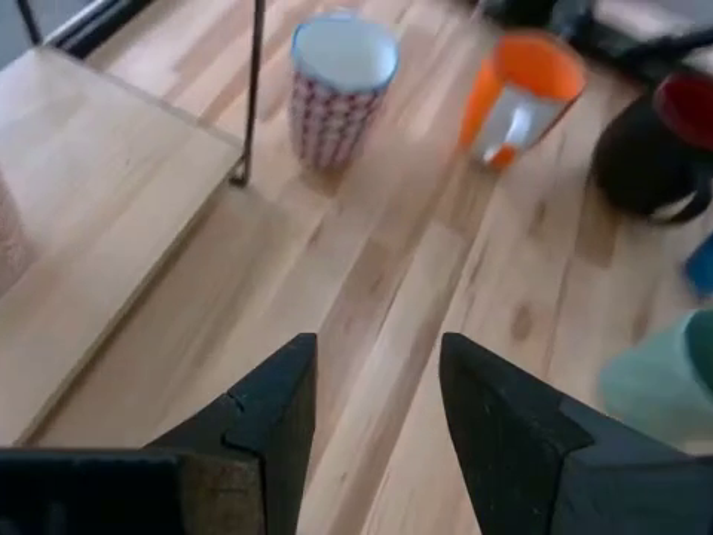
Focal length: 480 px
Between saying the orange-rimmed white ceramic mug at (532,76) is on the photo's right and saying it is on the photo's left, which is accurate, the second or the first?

The first.

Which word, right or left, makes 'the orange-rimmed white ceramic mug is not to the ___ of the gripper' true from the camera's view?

Left.

